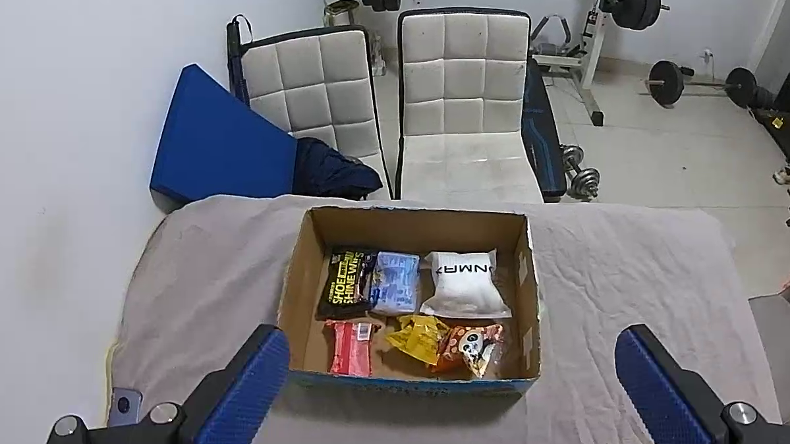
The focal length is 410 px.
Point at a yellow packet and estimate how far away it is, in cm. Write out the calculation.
Location: (420, 334)
Edges: (408, 355), (429, 316)
Apparent size = √((429 - 408)² + (355 - 316)²) = 44 px
True size ≈ 6.3 cm
Distance = focal length × true size / apparent size = 410 × 6.3 / 44 = 58.7 cm
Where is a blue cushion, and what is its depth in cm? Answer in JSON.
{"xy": [215, 147], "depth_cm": 78.8}
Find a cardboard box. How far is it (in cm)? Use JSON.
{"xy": [405, 230], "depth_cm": 62.8}
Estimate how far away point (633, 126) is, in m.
2.127
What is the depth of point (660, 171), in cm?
190.4
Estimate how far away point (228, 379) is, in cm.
8.2
